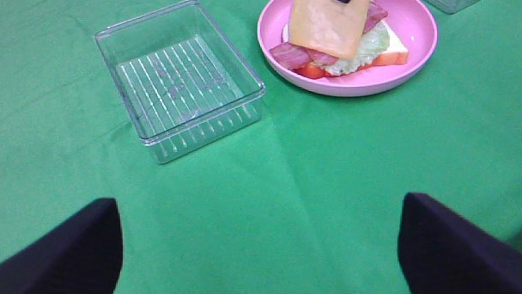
Would the cheese slice at (327, 25) remain out ahead of the end effector after it moves 21 inches forward? No.
Compute the lateral displacement of the cheese slice at (327, 25) from the center of the fingertips. (Unit: inches) Number only. Positive means right. 3.3
